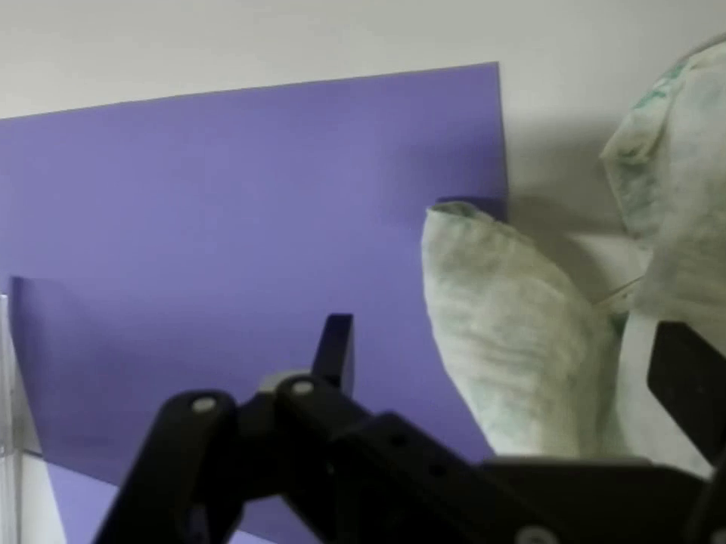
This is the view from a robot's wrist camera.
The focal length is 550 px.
The cloth seen at (519, 325) and the spot at pixel (117, 232): which one is nearer to the camera?

The cloth seen at (519, 325) is closest.

I'd like the distance from the camera to the spot at pixel (486, 284).

It's 20.0 cm away.

What is the depth value of the spot at pixel (561, 398)?

That's 18.6 cm.

How far is the spot at pixel (427, 97) from me, looking through this camera?

It's 22.2 cm away.

